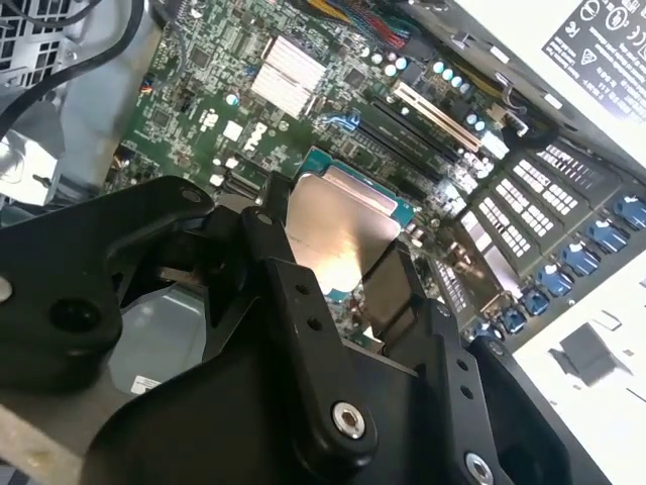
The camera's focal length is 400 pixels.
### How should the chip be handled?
Gently by its edges, without touching the contacts.

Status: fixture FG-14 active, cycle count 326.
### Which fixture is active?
The active fixture is FG-14.

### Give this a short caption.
Gripper holding a processor inside a computer

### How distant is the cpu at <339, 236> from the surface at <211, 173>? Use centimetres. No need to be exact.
Around 23 centimetres

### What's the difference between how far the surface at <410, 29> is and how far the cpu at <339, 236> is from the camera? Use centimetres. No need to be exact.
Around 9 centimetres

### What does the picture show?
A black robotic gripper holds a metal-topped processor above a green circuit board inside an open computer case.

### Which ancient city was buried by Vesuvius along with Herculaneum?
Pompeii

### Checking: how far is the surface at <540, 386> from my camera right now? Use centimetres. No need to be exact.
Around 53 centimetres

